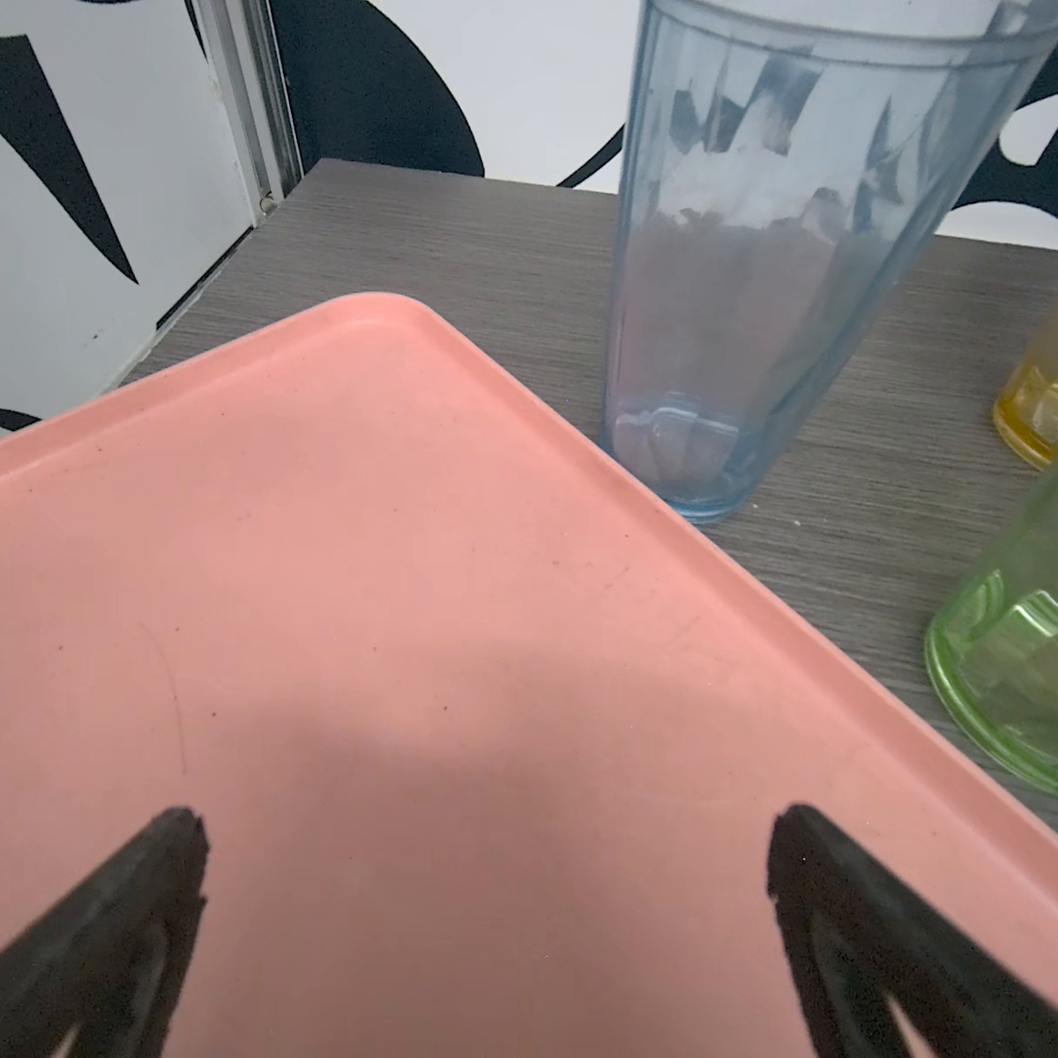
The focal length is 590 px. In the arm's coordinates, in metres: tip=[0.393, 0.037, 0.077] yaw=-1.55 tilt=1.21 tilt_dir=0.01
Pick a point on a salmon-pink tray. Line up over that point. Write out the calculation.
Salmon-pink tray: at (305, 597)
Going straight down, the gripper lands at: (475, 926)
Gap right in the image: about -0.054 m
Gap up in the image: about 0.085 m
Image right, in the arm's axes = (cos(yaw), sin(yaw)) = (cos(-1.55), sin(-1.55)) = (0.021, -1.000)
Image up, in the arm's axes = (-sin(yaw), cos(yaw)) = (1.000, 0.021)
Move = gap right * image right + gap up * image up = -0.054 * (0.021, -1.000) + 0.085 * (1.000, 0.021) = (0.084, 0.056) m
New position = tip + move = (0.393, 0.037) + (0.084, 0.056) = (0.477, 0.093) m
Length of the move = sqrt(0.084^2 + 0.056^2) = 0.101 m
Lined up before moving (within 0.02 m)? 0.101 >= 0.02, so no
